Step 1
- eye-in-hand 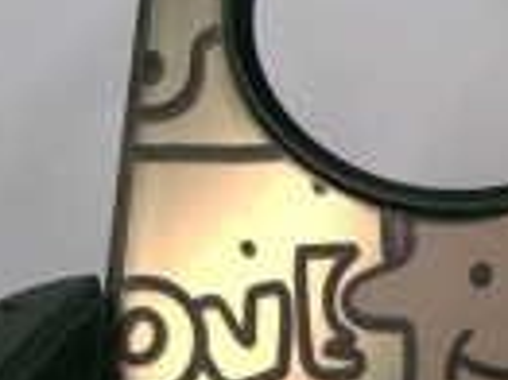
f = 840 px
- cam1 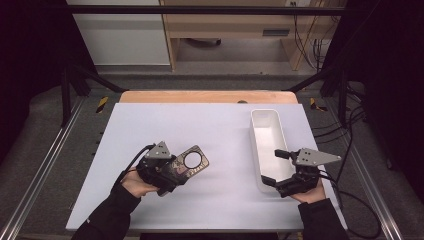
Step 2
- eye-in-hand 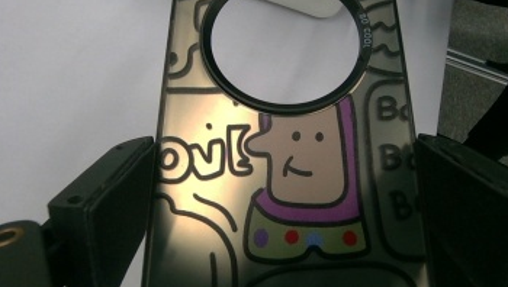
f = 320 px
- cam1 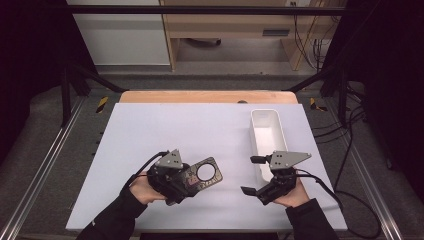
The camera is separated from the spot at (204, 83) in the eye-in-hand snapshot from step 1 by 9.7 cm.
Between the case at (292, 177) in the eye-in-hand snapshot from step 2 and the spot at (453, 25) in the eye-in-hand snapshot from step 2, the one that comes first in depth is the case at (292, 177) in the eye-in-hand snapshot from step 2.
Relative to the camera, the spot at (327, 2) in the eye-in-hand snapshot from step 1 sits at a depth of 27.7 cm.
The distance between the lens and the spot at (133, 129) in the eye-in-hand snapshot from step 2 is 22.1 cm.
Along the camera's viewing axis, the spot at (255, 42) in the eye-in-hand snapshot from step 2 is 27.0 cm out.
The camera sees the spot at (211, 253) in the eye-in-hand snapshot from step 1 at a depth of 9.0 cm.
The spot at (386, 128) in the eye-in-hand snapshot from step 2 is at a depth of 8.9 cm.
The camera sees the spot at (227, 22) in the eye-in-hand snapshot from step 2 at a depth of 27.8 cm.
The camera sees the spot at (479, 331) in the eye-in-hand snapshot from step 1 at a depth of 8.2 cm.
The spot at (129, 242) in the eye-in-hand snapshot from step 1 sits 9.2 cm from the camera.
